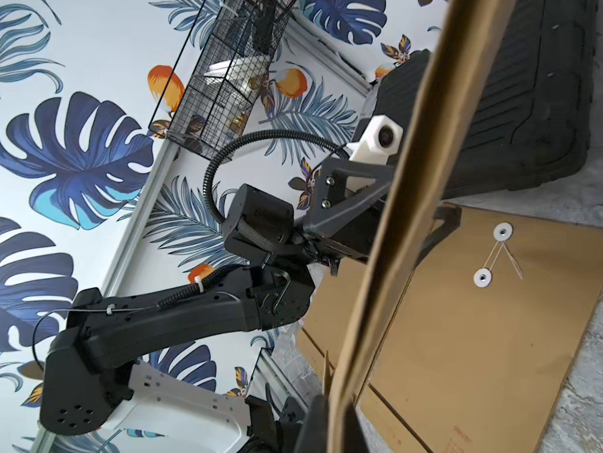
<question>how much farther is the spot at pixel [296, 345] compared to the spot at pixel [492, 124]
Measure in inches.</question>
<answer>14.1 inches</answer>
<question>Does the camera see the spot at pixel [421, 318] from a shorter distance than the spot at pixel [198, 373]? Return a boolean.</question>
<answer>true</answer>
<question>From the camera, how far is the spot at pixel [372, 5]? Measure in inches.</question>
<answer>27.0 inches</answer>
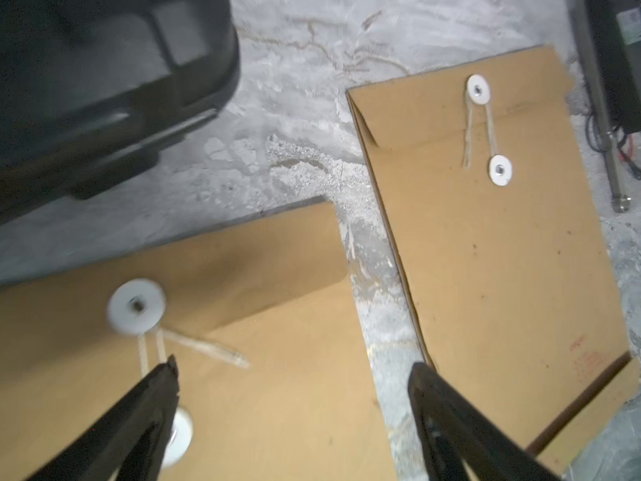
<question>how much farther is the spot at pixel [553, 256] compared to the spot at pixel [269, 197]
Measure in inches.</question>
<answer>4.7 inches</answer>
<question>Does the camera see the spot at pixel [119, 213] from a shorter distance than the spot at pixel [481, 364]? Return a boolean.</question>
<answer>true</answer>
<question>From the camera, how far is the spot at pixel [210, 226]? Measure in inches.</question>
<answer>5.6 inches</answer>
